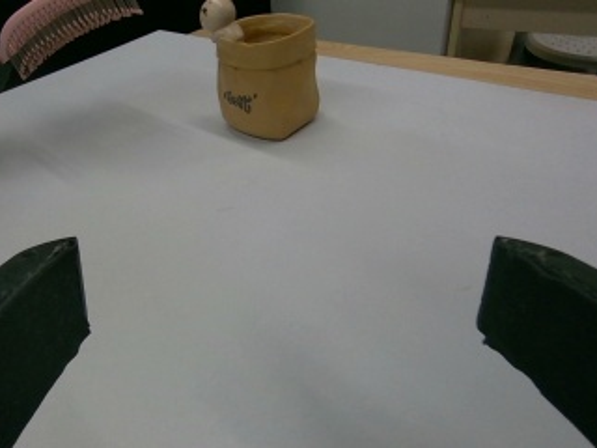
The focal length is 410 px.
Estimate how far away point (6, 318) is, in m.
0.065
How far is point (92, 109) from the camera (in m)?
0.443
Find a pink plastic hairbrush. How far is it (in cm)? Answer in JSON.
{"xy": [47, 23], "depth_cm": 31.8}
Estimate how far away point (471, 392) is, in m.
0.155
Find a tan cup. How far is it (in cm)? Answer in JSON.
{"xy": [267, 88], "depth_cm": 29.7}
